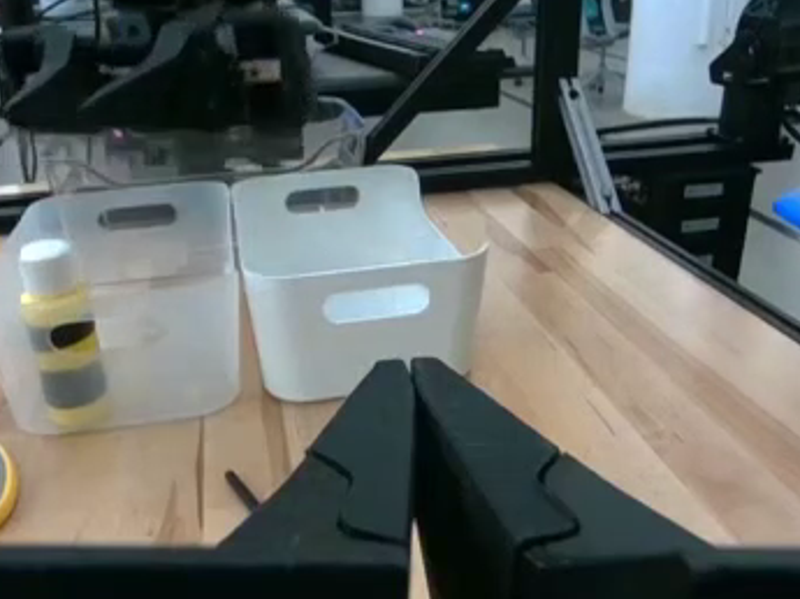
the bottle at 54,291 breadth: 1.4 inches
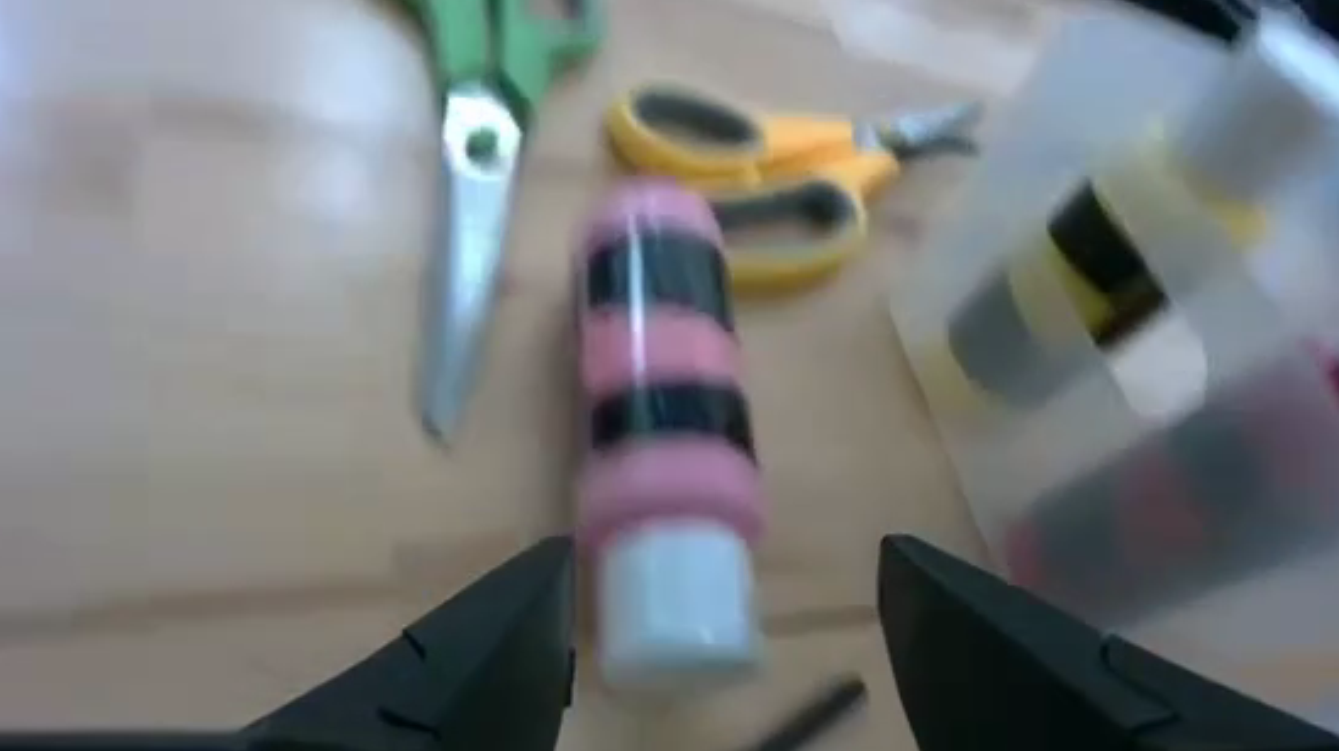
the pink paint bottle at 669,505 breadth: 1.1 inches
